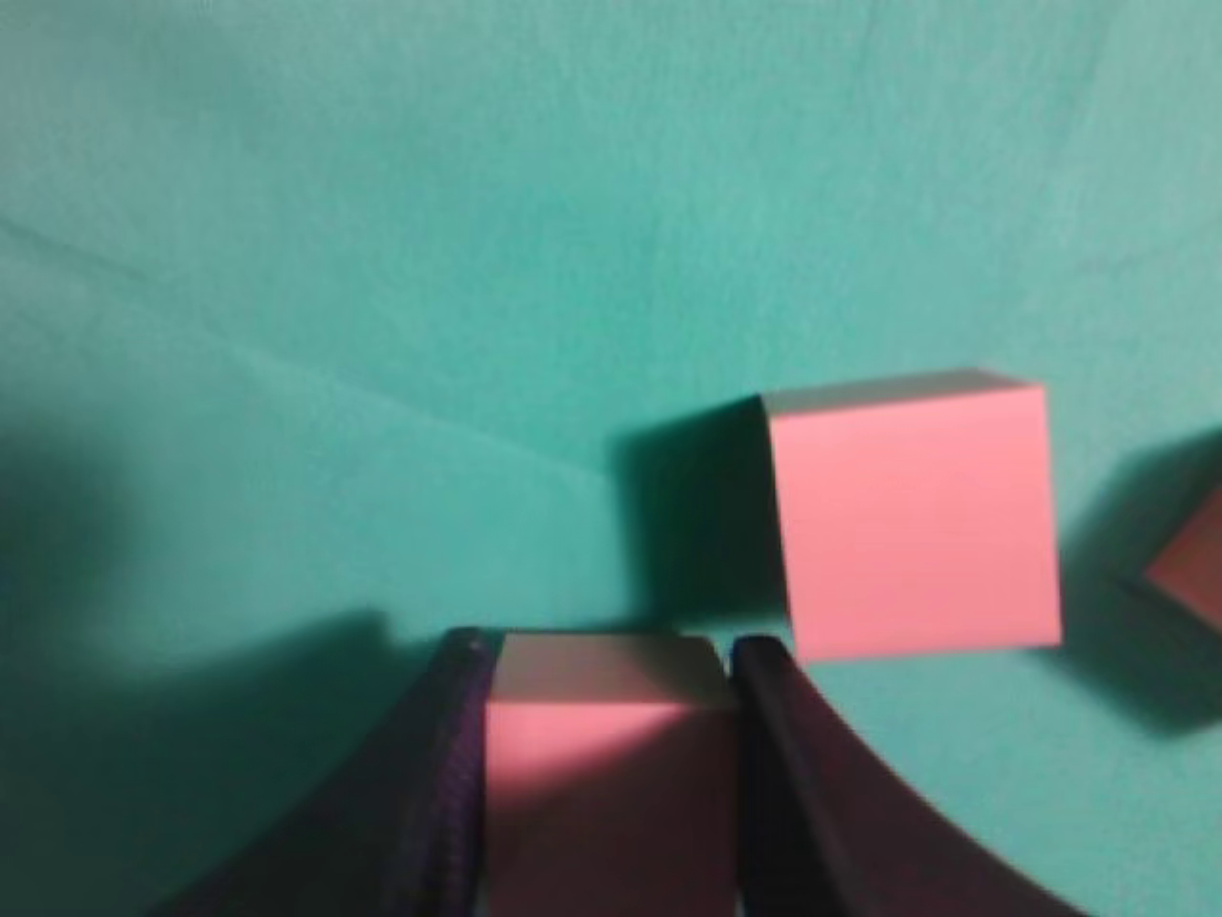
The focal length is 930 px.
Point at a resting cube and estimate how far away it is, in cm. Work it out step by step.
Location: (613, 768)
Opposite edges: (487, 775), (734, 775)
Size in the image = 734 - 487 = 247 px
Actual size ≈ 2.9 cm
Depth = focal length * actual size / size in the image = 930 * 2.9 / 247 = 10.9 cm
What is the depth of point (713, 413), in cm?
13.9
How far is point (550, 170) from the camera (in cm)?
13.6
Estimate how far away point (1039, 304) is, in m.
0.131
